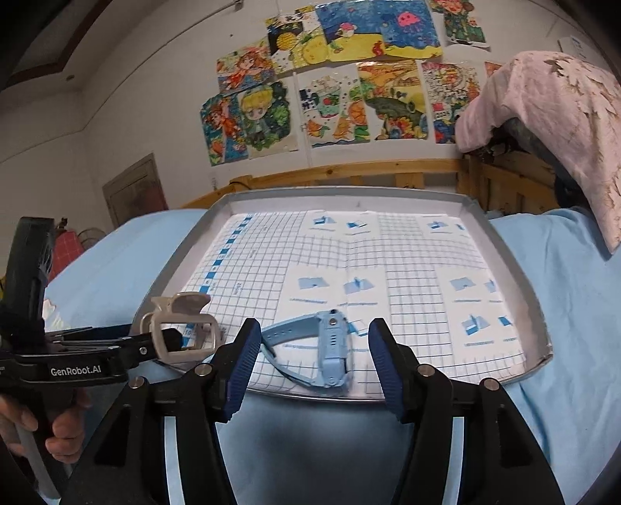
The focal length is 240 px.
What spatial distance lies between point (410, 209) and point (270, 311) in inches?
8.67

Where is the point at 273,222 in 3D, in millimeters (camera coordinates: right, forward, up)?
(-52, 307, 53)

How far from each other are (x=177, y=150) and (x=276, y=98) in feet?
2.212

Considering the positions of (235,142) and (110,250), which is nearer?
(110,250)

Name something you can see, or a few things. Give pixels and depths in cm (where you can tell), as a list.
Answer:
- tray (217, 210): 31.3 cm
- pink cloth (543, 117)
- blue watch (322, 350): 13.6 cm

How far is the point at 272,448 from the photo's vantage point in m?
0.119

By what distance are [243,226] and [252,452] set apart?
0.863ft

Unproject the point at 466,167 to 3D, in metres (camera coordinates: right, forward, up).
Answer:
(0.621, 0.763, 0.382)

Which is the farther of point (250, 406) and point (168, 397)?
point (250, 406)

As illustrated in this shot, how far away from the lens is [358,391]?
0.472 feet

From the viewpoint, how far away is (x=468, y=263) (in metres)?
0.214

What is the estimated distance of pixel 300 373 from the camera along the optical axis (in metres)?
0.152

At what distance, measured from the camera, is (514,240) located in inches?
8.57

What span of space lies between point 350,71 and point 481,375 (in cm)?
106.8

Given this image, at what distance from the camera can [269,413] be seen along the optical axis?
0.142 meters

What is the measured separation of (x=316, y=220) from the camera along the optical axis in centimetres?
29.5

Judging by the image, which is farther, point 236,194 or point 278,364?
point 236,194

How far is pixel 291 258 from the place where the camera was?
247 mm
